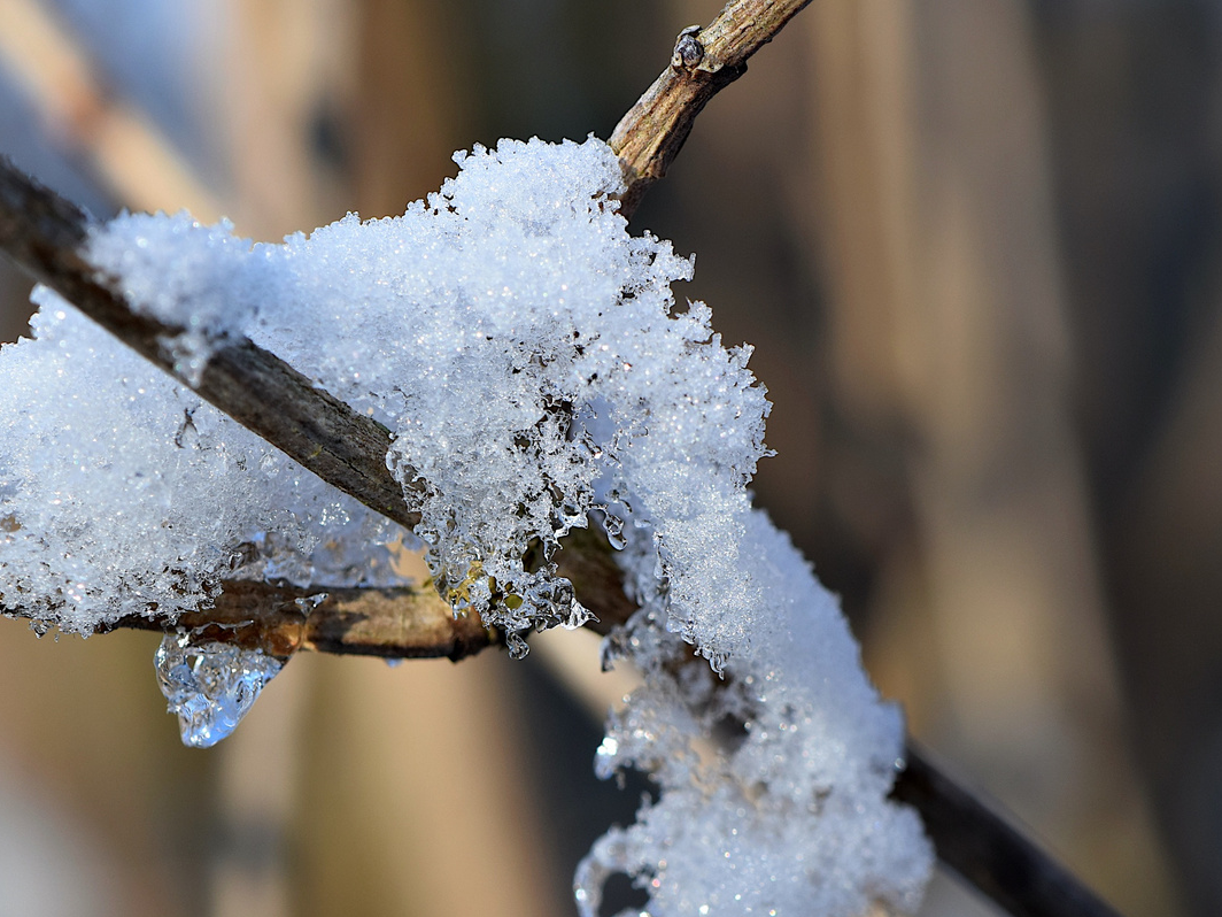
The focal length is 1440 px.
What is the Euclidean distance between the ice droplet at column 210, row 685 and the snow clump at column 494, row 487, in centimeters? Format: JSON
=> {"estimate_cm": 2.0}
